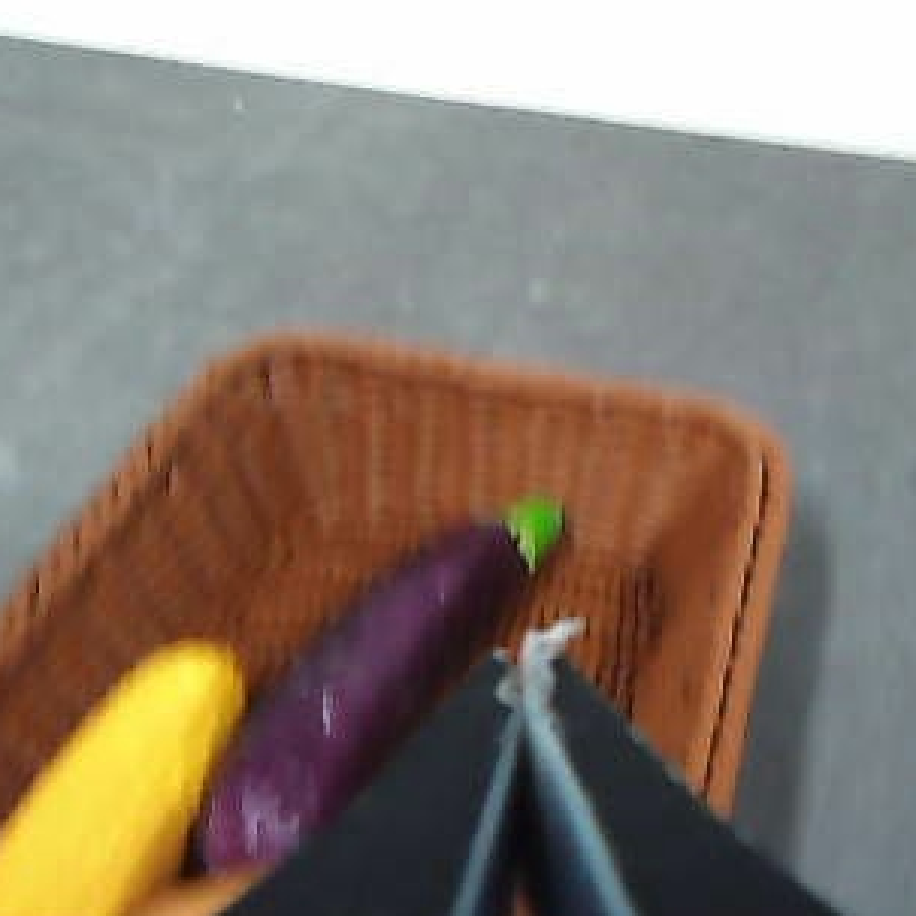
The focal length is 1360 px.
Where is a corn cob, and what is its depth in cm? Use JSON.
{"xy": [101, 796], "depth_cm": 32.1}
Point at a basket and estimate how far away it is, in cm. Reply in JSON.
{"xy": [309, 427], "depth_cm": 45.8}
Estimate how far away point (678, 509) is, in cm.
44.0
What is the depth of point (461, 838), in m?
0.092
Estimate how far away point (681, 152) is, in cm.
72.4
